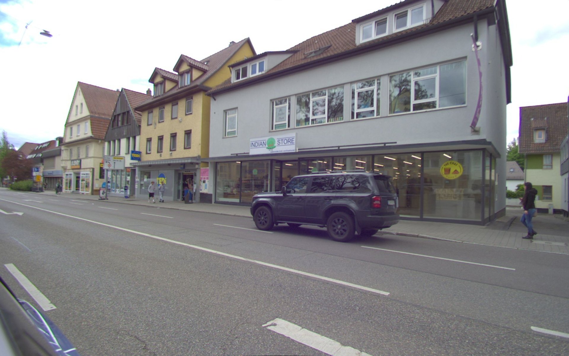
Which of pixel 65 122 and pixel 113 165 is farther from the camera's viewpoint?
pixel 65 122

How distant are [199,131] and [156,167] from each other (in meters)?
6.87

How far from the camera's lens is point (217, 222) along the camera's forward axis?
39.5 ft

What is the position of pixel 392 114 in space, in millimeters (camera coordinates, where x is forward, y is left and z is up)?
(13593, -5161, 2810)

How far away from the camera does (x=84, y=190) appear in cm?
3925

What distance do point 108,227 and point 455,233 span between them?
447 inches

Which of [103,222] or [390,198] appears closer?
[390,198]

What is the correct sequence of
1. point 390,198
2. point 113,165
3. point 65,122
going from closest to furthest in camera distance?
point 390,198
point 113,165
point 65,122

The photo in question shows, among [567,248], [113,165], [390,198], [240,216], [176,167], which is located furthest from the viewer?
[113,165]

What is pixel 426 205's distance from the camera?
6.89 m

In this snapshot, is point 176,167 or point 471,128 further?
point 176,167

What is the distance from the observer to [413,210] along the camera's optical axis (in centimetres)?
674

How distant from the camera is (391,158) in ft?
51.5

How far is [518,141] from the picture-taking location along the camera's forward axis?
35662mm

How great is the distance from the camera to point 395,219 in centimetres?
756

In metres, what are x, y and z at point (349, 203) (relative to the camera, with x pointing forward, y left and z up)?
(7.77, -1.83, -0.68)

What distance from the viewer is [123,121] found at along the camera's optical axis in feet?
107

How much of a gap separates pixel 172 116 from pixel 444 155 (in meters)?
21.4

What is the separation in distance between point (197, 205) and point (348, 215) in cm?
1562

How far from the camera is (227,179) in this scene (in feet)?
74.0

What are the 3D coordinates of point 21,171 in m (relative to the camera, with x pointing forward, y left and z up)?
(61.26, 53.67, 1.08)

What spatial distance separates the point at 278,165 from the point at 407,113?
10.2 meters

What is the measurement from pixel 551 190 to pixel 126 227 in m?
45.7
